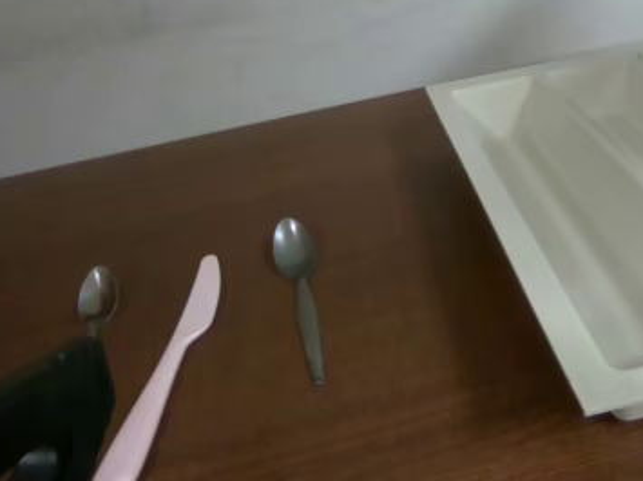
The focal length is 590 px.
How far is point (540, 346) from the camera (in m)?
0.308
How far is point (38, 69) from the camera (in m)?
0.575
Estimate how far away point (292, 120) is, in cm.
61.3
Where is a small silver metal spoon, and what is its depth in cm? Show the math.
Position in the image: (98, 288)
Opposite edges: (86, 321), (111, 271)
Span in the image = √((111 - 86)² + (321 - 271)²) = 56 px
Actual span ≈ 3.8 cm
Distance = focal length × actual span / span in the image = 590 × 3.8 / 56 = 40.0 cm
